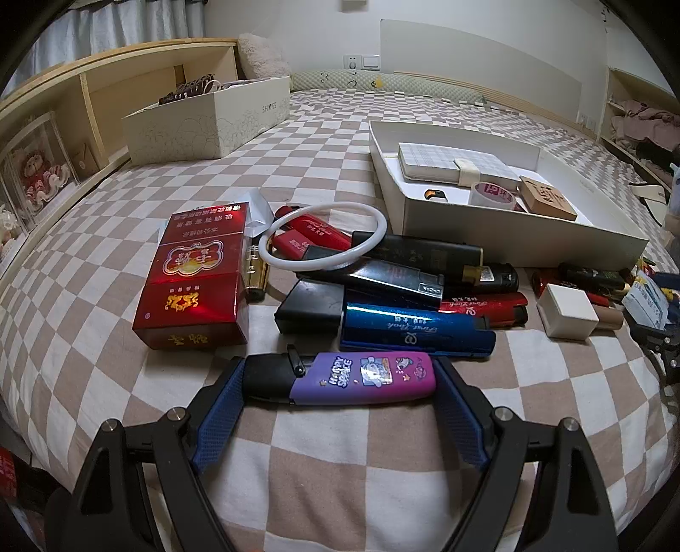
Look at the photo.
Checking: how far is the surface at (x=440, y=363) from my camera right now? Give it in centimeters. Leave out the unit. 10.3
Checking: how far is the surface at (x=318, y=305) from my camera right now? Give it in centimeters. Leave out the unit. 11.7
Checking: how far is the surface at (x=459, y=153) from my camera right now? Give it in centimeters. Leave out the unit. 28.5
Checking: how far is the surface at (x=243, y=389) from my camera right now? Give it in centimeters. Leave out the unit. 10.0
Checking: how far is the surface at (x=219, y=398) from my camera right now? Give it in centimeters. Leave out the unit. 8.1
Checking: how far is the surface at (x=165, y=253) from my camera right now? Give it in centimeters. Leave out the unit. 12.1
